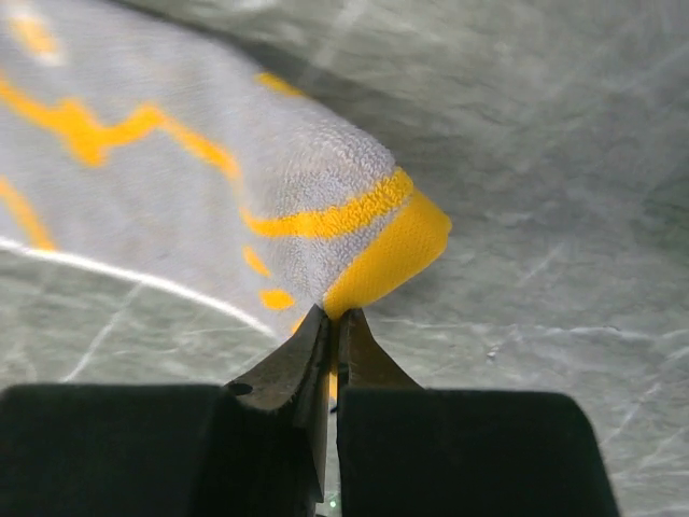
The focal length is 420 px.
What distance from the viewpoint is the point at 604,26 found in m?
0.124

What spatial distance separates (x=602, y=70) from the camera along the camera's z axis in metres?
0.131

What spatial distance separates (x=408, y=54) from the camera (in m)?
0.135

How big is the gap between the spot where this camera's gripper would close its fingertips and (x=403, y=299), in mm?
63

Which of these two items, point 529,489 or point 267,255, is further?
point 267,255

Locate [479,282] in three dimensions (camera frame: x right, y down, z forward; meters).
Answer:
(0.058, 0.012, 0.193)

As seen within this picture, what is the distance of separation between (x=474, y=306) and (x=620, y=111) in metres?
0.101

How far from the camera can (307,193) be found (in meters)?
0.148

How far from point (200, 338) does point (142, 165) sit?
0.112 m

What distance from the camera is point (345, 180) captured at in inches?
5.49

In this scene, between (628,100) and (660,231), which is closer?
(628,100)

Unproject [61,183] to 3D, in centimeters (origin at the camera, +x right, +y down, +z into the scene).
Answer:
(-12.5, -3.1, 18.0)

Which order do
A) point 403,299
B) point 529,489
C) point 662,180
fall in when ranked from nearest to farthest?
point 529,489
point 662,180
point 403,299

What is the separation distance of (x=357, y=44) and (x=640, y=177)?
0.111 metres

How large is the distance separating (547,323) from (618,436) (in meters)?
0.119

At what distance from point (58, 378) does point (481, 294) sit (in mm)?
290

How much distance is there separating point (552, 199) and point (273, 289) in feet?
0.398

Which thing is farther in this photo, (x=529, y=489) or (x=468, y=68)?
(x=468, y=68)

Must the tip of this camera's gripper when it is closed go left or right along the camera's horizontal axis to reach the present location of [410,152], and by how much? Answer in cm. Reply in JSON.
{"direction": "right", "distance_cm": 2.7}

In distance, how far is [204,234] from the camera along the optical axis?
0.188 meters

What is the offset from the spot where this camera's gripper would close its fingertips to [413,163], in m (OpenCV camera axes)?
(0.028, -0.053, 0.010)

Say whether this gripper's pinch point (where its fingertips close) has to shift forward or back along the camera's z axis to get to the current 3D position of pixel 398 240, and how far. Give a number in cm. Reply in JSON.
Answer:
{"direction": "back", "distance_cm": 1.8}

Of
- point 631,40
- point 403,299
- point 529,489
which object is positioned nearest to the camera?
point 529,489

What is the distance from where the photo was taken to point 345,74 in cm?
14.2

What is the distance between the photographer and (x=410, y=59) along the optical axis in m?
0.136

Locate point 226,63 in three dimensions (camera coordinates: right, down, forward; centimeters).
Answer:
(-4.3, -6.5, 14.1)

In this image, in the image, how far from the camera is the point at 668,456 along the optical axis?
266mm
